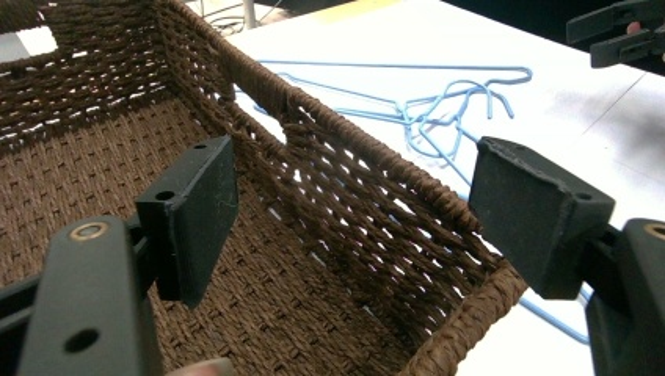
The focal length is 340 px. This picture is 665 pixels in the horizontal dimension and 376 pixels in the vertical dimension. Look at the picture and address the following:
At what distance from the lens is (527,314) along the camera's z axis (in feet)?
0.747

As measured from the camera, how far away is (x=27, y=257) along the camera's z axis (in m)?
0.233

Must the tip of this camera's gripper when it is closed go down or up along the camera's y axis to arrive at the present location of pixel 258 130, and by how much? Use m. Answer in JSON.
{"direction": "up", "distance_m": 0.038}

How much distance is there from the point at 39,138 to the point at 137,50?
122 millimetres

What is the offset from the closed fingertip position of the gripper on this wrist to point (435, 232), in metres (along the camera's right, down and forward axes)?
(0.039, 0.024, 0.037)

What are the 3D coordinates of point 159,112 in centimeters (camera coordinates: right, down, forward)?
(-18.1, -7.9, 35.3)

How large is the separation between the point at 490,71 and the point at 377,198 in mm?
389

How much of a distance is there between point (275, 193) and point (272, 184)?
0.035 feet

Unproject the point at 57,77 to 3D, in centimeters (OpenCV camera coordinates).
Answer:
(-25.1, -10.1, 30.8)

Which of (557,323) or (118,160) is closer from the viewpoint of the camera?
(557,323)

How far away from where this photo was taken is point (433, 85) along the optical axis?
0.431 meters

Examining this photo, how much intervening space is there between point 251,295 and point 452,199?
15.0 cm

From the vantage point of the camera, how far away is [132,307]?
5.3cm

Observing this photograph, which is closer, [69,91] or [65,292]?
[65,292]

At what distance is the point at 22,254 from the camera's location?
234 millimetres

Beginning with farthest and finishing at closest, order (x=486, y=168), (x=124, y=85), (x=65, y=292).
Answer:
(x=124, y=85)
(x=486, y=168)
(x=65, y=292)

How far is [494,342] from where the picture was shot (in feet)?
0.700

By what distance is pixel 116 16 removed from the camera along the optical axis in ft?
1.012

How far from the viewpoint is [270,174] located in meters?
0.248

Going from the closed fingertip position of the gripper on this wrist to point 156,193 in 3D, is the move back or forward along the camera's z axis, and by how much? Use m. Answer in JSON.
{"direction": "back", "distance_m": 0.032}

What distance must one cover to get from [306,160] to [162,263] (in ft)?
0.457

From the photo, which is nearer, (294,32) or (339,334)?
(339,334)

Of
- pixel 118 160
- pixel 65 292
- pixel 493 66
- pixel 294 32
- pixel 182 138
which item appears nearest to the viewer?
pixel 65 292

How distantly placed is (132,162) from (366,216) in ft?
0.764

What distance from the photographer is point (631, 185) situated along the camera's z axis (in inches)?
12.64

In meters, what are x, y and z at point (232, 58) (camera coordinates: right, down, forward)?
(-0.068, -0.088, 0.232)

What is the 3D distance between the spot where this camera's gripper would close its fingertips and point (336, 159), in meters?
0.080
